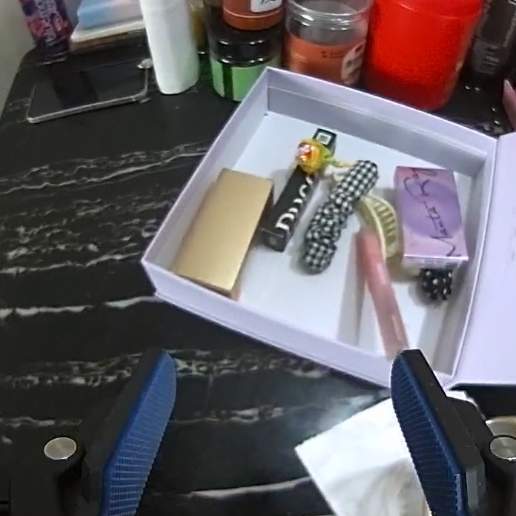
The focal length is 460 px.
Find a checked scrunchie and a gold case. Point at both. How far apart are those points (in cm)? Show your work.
Checked scrunchie: pixel (338, 216), depth ~ 34.3 cm
Gold case: pixel (223, 231), depth ~ 32.9 cm
Difference across the image ~ 8.6 cm
Depth difference = 34.3 - 32.9 = 1.4 cm
Straight-line distance = sqrt(difference across the image**2 + depth difference**2) = sqrt(8.6**2 + 1.4**2) = 8.7 cm
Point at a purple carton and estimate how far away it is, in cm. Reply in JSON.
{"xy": [431, 213], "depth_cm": 33.8}
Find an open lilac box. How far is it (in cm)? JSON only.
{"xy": [253, 322], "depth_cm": 30.1}
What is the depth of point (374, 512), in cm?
26.3
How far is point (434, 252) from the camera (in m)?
0.320
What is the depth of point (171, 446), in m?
0.287
